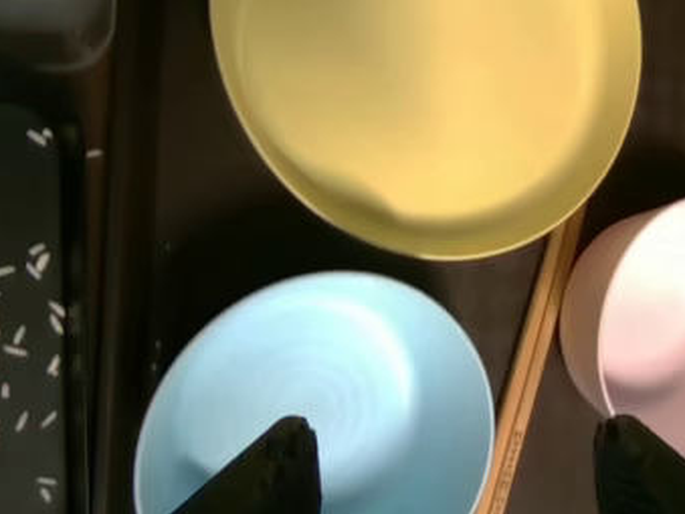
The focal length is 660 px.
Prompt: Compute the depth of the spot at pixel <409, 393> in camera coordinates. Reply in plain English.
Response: The spot at pixel <409, 393> has a depth from the camera of 272 mm.

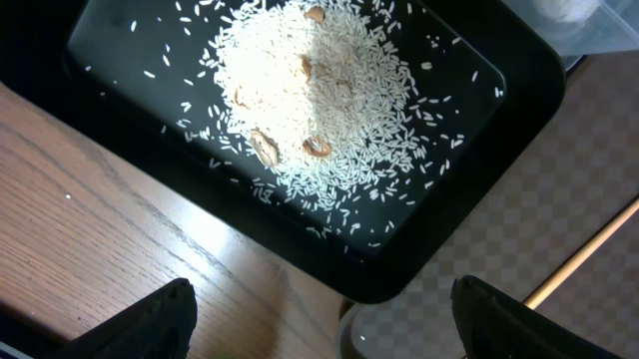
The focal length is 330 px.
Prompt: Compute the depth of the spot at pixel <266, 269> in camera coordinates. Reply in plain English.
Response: The spot at pixel <266, 269> has a depth from the camera of 247 mm.

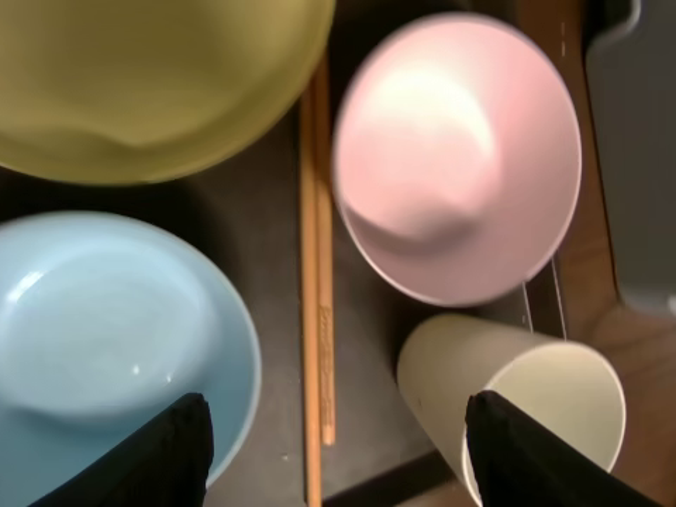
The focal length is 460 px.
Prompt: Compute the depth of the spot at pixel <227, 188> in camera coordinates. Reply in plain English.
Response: The spot at pixel <227, 188> has a depth from the camera of 209 mm.

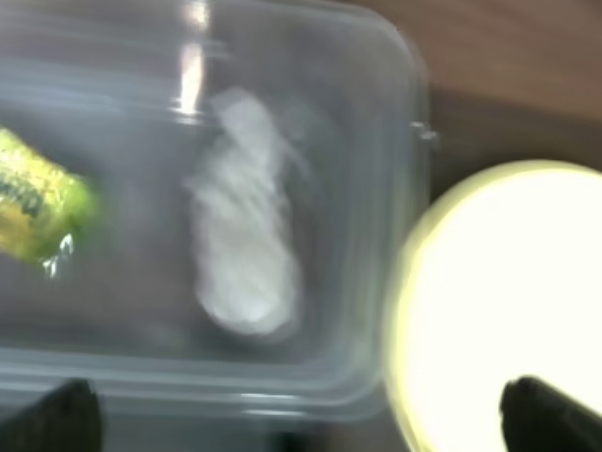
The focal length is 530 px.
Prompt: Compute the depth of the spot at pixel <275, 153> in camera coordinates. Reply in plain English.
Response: The spot at pixel <275, 153> has a depth from the camera of 266 mm.

